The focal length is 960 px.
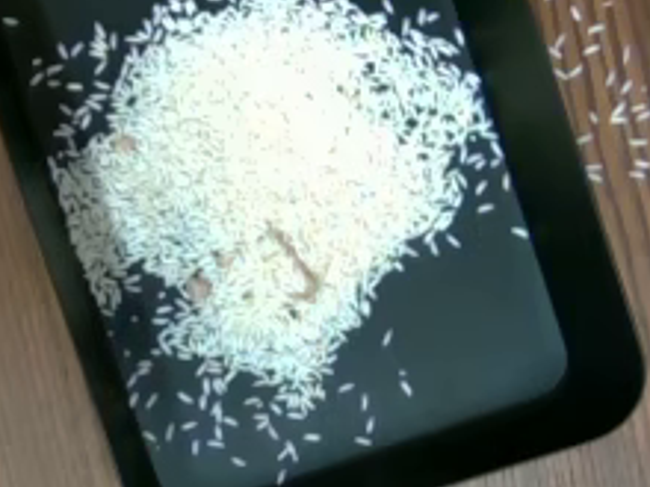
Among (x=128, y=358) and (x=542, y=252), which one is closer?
(x=128, y=358)

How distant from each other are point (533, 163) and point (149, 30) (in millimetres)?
155

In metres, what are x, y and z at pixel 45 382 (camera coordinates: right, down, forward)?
(-0.109, 0.054, 0.363)

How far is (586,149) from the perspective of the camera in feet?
1.31

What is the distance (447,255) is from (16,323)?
0.555 ft

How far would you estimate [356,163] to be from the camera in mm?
382

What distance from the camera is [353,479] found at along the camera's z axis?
0.38 metres

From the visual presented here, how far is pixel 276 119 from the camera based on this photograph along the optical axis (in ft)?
1.24

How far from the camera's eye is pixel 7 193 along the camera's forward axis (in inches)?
14.29

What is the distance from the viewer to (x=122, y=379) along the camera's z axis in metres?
0.37

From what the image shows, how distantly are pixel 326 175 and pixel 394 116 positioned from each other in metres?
0.03

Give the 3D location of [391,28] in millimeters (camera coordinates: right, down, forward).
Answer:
(23, -81, 386)

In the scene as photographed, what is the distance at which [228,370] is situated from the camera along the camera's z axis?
1.225 ft

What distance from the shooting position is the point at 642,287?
1.323 ft

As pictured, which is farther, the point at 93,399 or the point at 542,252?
the point at 542,252

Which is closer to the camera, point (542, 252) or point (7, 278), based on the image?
point (7, 278)

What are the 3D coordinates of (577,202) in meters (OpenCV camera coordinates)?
(0.091, -0.014, 0.393)

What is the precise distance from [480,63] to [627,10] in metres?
0.06

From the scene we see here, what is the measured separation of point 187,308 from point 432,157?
110 millimetres

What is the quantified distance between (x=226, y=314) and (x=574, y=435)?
142 mm

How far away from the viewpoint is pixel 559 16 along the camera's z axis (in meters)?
0.40
